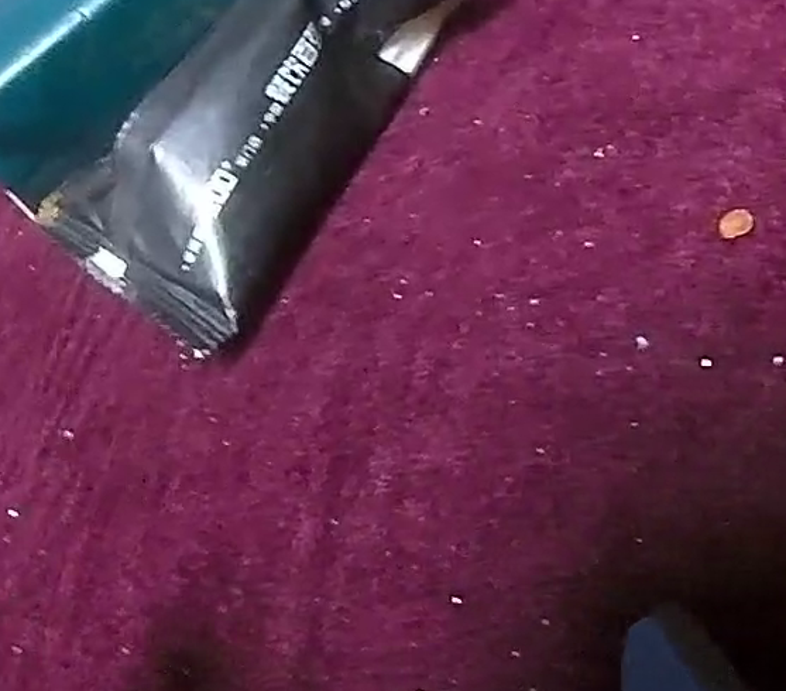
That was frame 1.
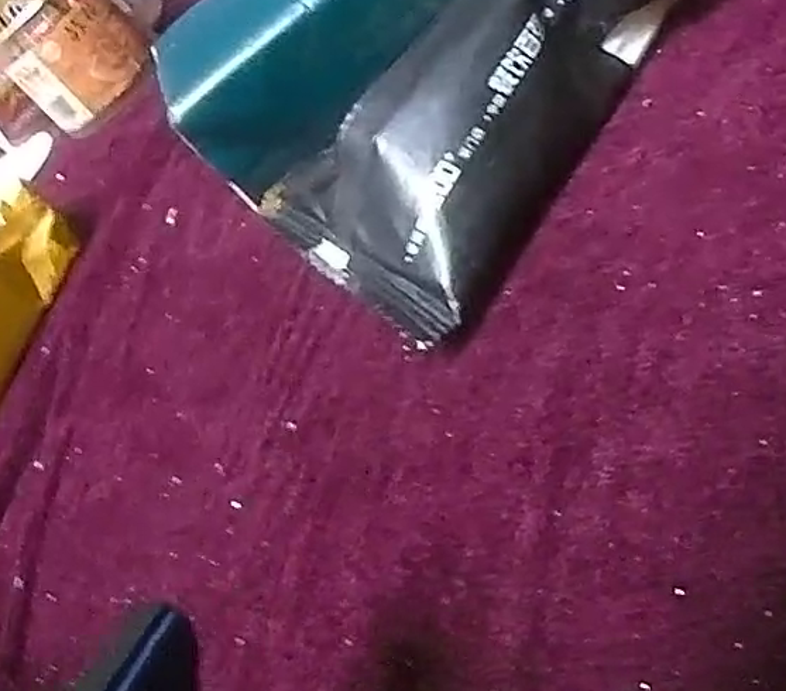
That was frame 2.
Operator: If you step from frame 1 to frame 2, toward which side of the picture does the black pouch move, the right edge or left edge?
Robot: right edge
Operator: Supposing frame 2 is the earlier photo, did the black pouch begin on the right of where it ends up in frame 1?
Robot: yes
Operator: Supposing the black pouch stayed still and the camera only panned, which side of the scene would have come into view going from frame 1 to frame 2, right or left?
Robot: left
